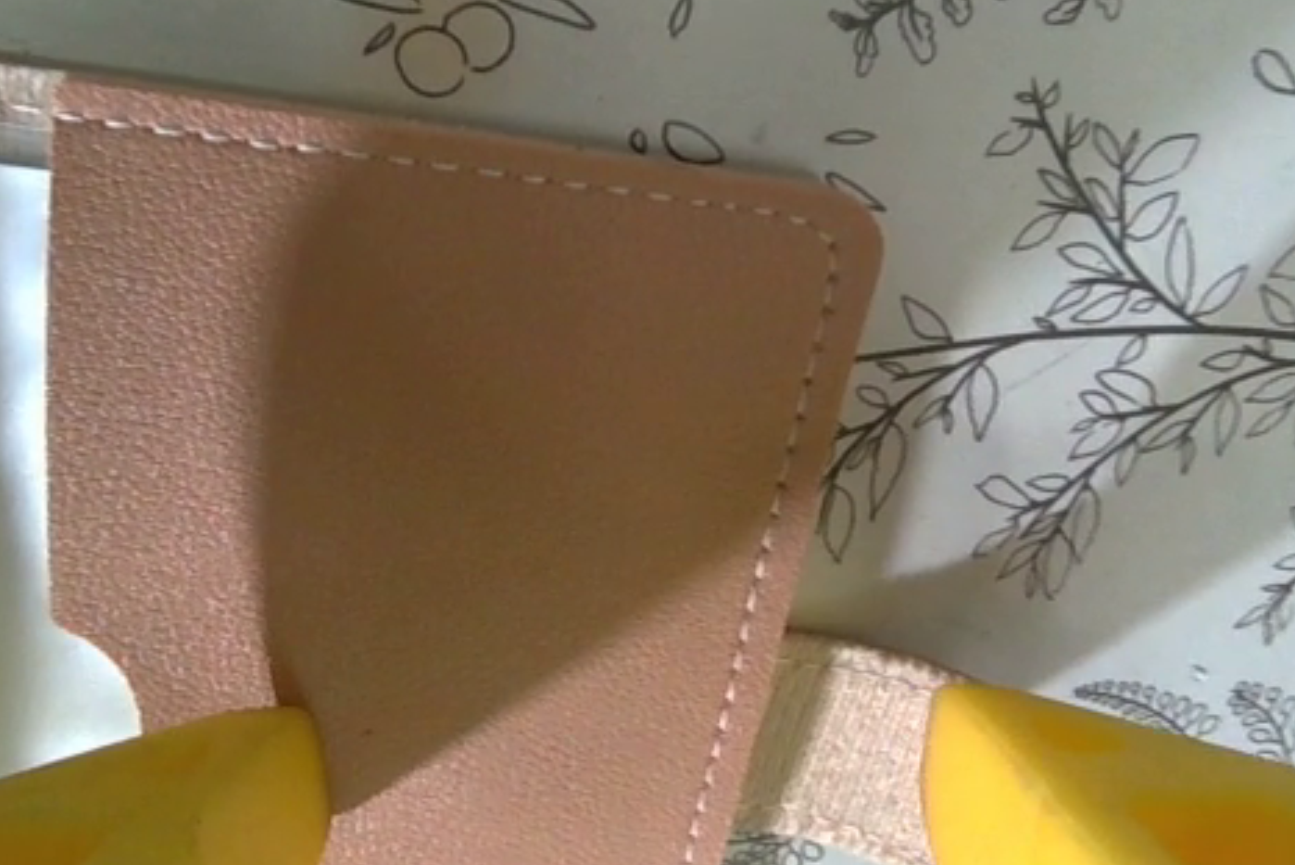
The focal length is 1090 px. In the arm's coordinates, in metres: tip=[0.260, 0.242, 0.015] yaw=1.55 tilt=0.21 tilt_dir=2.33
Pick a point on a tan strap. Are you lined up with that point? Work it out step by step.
Tan strap: at (840, 738)
Going straight down, the gripper lands at: (618, 742)
Error right in the picture ~ 0.022 m
Error up in the picture ~ -0.006 m
Picture right, in the arm's axes = (cos(yaw), sin(yaw)) = (cos(1.55), sin(1.55)) = (0.021, 1.000)
Picture up, in the arm's axes = (-sin(yaw), cos(yaw)) = (-1.000, 0.021)
Move = error right * picture right + error up * picture up = 0.022 * (0.021, 1.000) + (-0.006) * (-1.000, 0.021) = (0.006, 0.022) m
Target = tip + move = (0.260, 0.242) + (0.006, 0.022) = (0.266, 0.264) m
Distance to move = sqrt(0.006**2 + 0.022**2) = 0.023 m
Lined up (within 0.02 m)? 0.023 >= 0.02, so no
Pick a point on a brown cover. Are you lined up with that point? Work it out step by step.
Brown cover: at (440, 424)
Going straight down, the gripper lands at: (618, 742)
Error right in the picture ~ -0.013 m
Error up in the picture ~ 0.031 m
Picture right, in the arm's axes = (cos(yaw), sin(yaw)) = (cos(1.55), sin(1.55)) = (0.021, 1.000)
Picture up, in the arm's axes = (-sin(yaw), cos(yaw)) = (-1.000, 0.021)
Move = error right * picture right + error up * picture up = -0.013 * (0.021, 1.000) + 0.031 * (-1.000, 0.021) = (-0.031, -0.012) m
Target = tip + move = (0.260, 0.242) + (-0.031, -0.012) = (0.229, 0.230) m
Distance to move = sqrt((-0.031)**2 + (-0.012)**2) = 0.033 m
Lined up (within 0.02 m)? 0.033 >= 0.02, so no
